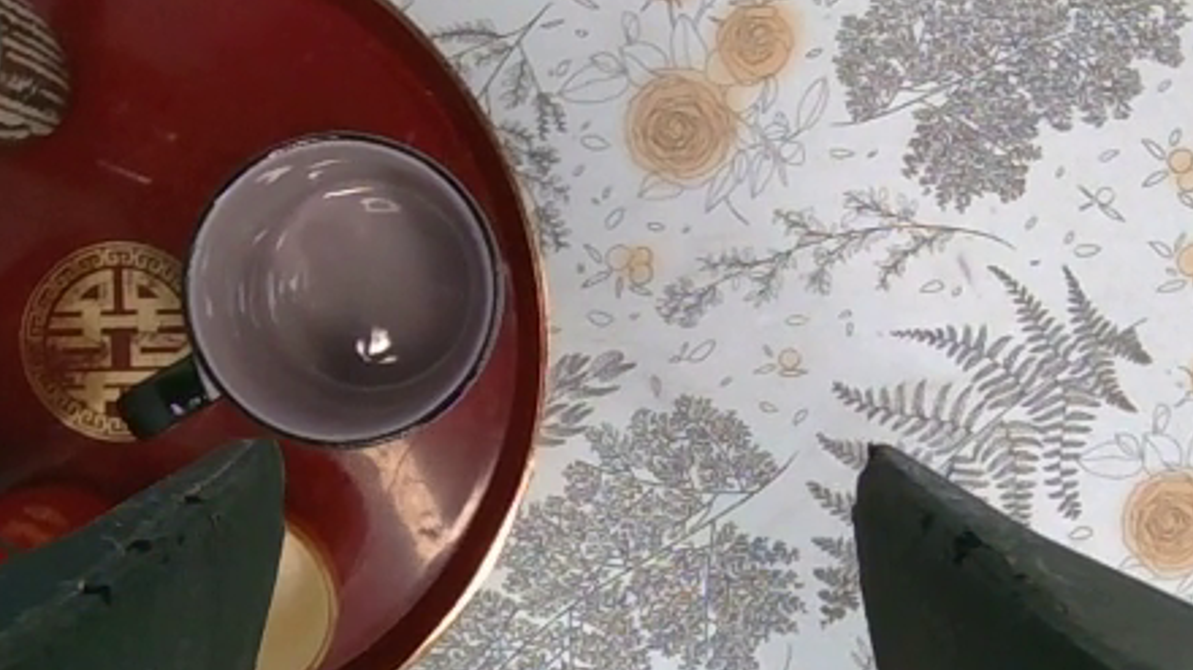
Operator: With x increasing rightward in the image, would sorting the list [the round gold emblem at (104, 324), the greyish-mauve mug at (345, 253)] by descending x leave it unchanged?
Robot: No.
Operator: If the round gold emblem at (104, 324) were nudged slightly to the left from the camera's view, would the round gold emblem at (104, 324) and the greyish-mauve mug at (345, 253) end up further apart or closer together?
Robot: Further apart.
